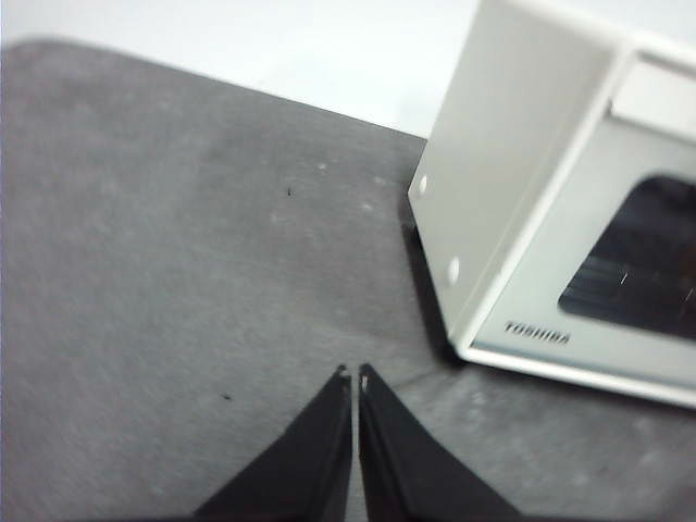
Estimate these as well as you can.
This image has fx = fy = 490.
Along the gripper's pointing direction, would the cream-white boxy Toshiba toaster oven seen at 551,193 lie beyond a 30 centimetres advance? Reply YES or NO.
NO
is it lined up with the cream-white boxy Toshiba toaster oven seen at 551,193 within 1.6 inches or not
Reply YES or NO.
NO
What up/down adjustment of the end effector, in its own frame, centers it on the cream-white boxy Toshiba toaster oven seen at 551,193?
2.2 centimetres up
